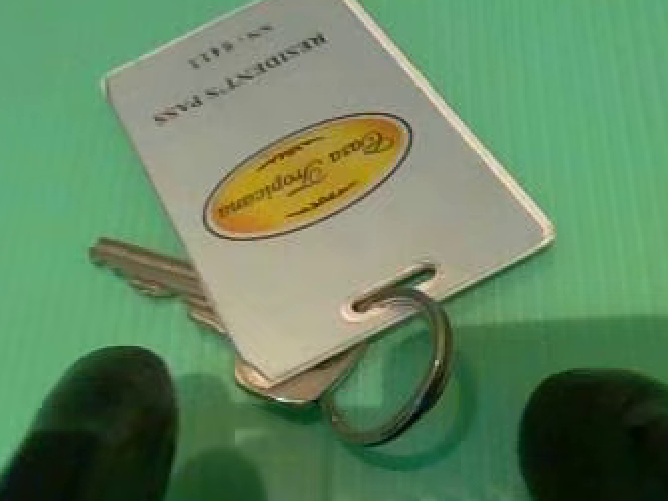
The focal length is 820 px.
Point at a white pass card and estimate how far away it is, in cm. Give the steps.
Pixel: (320, 165)
Edges: (182, 234), (444, 101)
Span in pixels = sqrt((444 - 182)**2 + (234 - 101)**2) = 294 px
Real span ~ 5.0 cm
Distance = focal length * real span / span in pixels = 820 * 5.0 / 294 = 13.9 cm
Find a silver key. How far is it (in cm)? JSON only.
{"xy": [151, 268], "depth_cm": 13.6}
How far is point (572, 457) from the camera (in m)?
0.10
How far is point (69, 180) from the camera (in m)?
0.16
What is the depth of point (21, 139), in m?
0.17
